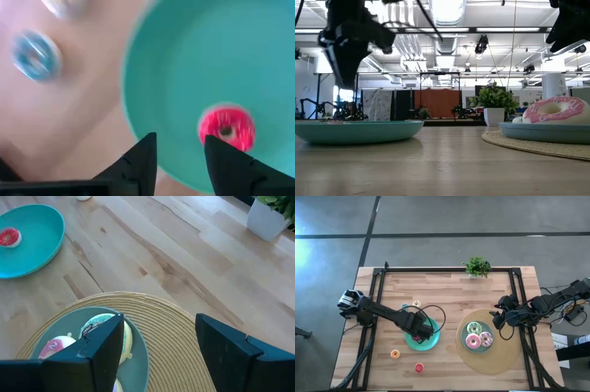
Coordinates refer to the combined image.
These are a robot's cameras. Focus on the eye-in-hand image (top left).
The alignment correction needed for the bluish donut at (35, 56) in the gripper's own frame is 15.8 cm left and 3.8 cm up.
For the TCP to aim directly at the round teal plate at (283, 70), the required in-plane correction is 9.9 cm right and 2.8 cm up.
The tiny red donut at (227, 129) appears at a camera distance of 18.3 cm.
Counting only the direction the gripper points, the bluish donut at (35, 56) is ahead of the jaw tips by 12.7 cm.
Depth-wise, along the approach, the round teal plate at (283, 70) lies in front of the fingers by 8.2 cm.
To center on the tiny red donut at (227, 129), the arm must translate right.
